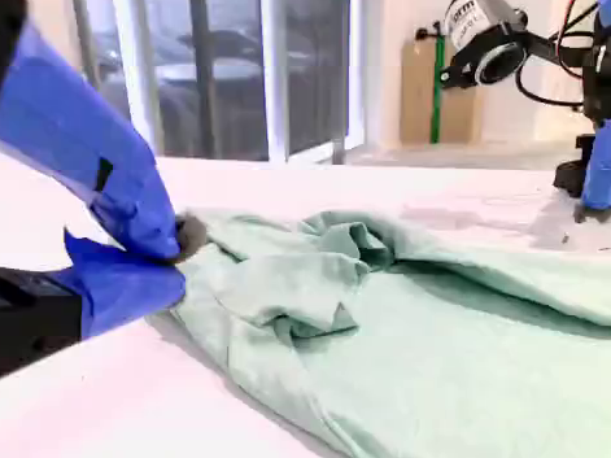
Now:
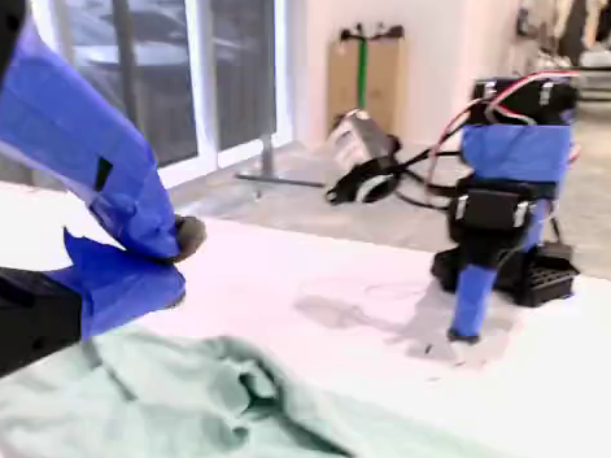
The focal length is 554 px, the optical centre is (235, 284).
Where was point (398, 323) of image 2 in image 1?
[522, 223]
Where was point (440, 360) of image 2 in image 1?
[579, 243]
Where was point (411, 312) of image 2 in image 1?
[535, 214]
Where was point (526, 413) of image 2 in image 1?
out of view
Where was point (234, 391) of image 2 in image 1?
[350, 259]
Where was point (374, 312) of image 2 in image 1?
[492, 217]
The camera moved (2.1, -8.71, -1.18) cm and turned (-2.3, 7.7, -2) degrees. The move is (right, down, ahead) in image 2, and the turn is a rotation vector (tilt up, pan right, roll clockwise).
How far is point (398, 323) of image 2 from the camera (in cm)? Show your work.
Same point in image 1: (522, 223)
Lens distortion: too large to triangulate
Estimated depth ≈ 40.9 cm
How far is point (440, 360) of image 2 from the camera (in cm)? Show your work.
Same point in image 1: (579, 243)
Lens distortion: too large to triangulate
Estimated depth ≈ 36.1 cm
